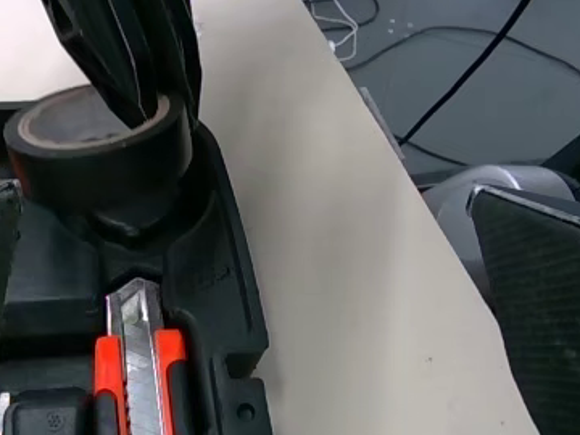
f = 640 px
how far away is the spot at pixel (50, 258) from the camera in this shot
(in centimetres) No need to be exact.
20 centimetres
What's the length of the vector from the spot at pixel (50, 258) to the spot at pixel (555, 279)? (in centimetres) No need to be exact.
16 centimetres
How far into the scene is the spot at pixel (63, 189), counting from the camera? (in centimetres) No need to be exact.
19 centimetres
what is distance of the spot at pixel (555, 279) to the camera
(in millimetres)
82 millimetres
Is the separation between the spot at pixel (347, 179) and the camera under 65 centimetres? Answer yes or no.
Yes
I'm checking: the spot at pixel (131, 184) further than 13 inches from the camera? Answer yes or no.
No
